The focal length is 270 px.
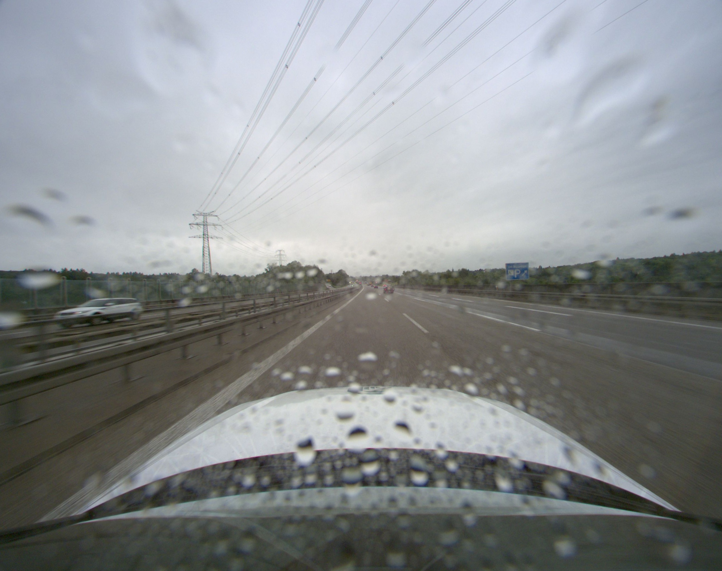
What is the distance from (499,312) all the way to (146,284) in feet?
118

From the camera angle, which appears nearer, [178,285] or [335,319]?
[335,319]

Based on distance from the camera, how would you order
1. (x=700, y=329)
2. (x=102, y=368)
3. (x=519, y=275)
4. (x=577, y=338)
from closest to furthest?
(x=102, y=368) < (x=577, y=338) < (x=700, y=329) < (x=519, y=275)

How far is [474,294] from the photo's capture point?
37379 mm

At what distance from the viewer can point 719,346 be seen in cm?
624

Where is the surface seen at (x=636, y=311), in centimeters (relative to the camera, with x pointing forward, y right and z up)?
(1365, 1367, -138)

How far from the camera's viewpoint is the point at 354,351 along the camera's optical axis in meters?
6.58

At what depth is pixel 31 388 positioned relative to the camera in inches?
111

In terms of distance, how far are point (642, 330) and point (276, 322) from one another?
12583 mm

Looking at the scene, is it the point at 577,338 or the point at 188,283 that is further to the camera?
the point at 188,283

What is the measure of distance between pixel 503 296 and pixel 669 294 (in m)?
16.8

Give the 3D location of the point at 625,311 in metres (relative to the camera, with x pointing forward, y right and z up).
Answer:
(14.09, 13.55, -1.41)

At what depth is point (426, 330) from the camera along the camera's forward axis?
365 inches

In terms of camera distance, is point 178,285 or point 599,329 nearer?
point 599,329

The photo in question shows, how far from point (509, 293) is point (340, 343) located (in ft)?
82.9

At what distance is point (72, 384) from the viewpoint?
315 cm

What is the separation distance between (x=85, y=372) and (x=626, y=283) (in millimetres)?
22908

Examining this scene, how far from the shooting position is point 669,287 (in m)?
13.8

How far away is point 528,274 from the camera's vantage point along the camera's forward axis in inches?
1105

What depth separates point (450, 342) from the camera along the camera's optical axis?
726 cm

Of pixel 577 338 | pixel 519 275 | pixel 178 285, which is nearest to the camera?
pixel 577 338

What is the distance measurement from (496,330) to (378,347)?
469 centimetres

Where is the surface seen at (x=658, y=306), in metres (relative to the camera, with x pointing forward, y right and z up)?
(14.31, 15.46, -1.16)
